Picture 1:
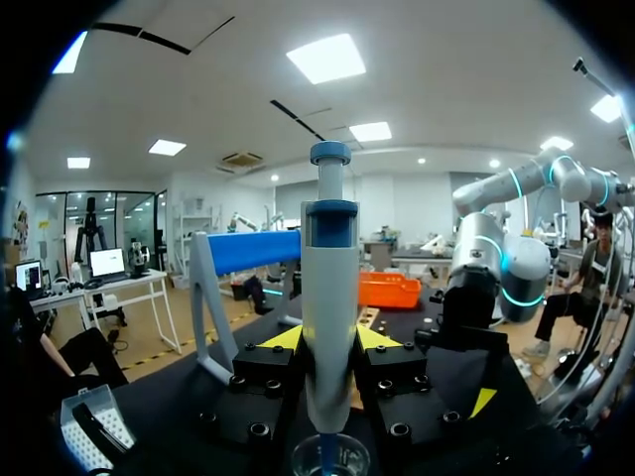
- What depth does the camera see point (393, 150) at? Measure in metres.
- The distance between the lens and point (393, 150) is 3.6 m.
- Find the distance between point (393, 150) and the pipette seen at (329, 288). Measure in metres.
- The vector from point (393, 150) to the pipette seen at (329, 288) has a length of 4.2 m.
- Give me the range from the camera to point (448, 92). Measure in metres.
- In this image, the depth of point (448, 92) is roughly 1.7 m.
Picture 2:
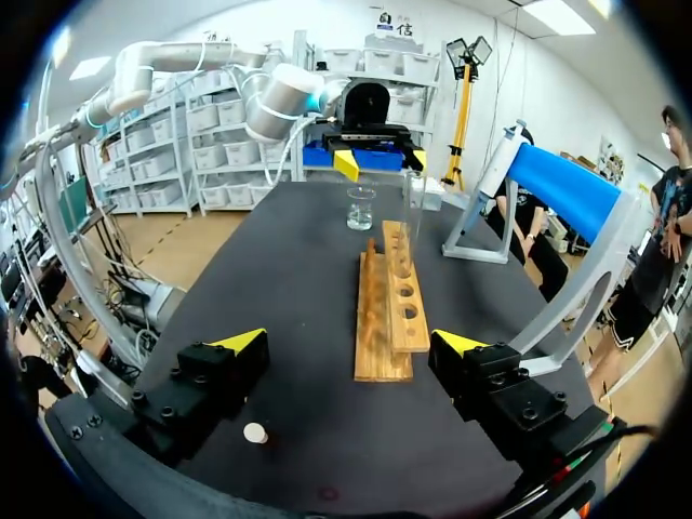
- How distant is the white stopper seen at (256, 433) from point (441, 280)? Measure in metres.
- In the real scene, point (441, 280) and the white stopper seen at (256, 433) are separated by 0.4 m, point to point.
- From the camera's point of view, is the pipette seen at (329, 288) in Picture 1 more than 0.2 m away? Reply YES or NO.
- NO.
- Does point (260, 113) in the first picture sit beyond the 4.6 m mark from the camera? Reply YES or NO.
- NO.
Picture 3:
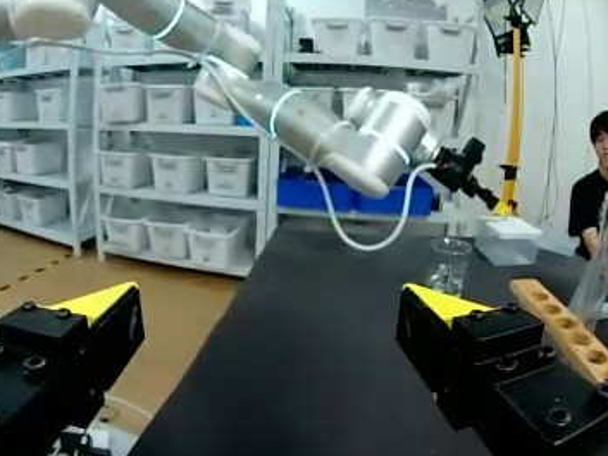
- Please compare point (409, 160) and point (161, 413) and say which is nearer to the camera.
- Looking at point (409, 160) and point (161, 413), what sits nearer the lens is point (161, 413).
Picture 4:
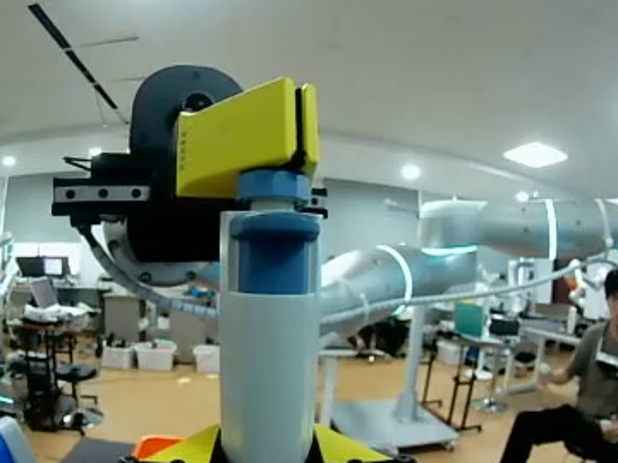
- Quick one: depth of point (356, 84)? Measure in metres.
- The range from the camera to point (356, 84) is 2.9 m.
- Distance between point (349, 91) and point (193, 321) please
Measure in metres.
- The real-world distance between point (349, 91) and point (193, 321) is approximately 2.8 m.
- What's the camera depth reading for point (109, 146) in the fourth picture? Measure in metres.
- Seen from the camera, point (109, 146) in the fourth picture lies at a depth of 3.9 m.
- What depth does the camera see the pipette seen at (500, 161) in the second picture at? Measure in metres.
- The z-distance from the camera to the pipette seen at (500, 161) in the second picture is 0.3 m.
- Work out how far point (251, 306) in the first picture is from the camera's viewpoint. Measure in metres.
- Point (251, 306) in the first picture lies at roughly 2.8 m from the camera.
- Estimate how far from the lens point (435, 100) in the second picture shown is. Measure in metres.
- From the lens, point (435, 100) in the second picture shown is about 1.7 m away.
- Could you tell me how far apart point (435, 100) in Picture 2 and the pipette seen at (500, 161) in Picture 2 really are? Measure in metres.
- As the crow flies, point (435, 100) in Picture 2 to the pipette seen at (500, 161) in Picture 2 is 2.0 m.
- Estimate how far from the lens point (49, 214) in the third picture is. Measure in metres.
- The distance between the lens and point (49, 214) in the third picture is 2.4 m.
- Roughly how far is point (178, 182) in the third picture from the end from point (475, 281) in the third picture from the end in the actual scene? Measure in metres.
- Point (178, 182) in the third picture from the end and point (475, 281) in the third picture from the end sit about 3.3 m from each other.
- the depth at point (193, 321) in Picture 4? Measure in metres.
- Along the camera's viewing axis, point (193, 321) in Picture 4 is 3.7 m out.
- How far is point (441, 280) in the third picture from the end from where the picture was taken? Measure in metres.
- Point (441, 280) in the third picture from the end sits 0.4 m from the camera.
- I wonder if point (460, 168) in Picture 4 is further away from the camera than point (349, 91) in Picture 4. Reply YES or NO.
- YES.
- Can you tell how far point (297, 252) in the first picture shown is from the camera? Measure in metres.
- The distance from the camera to point (297, 252) in the first picture shown is 0.5 m.
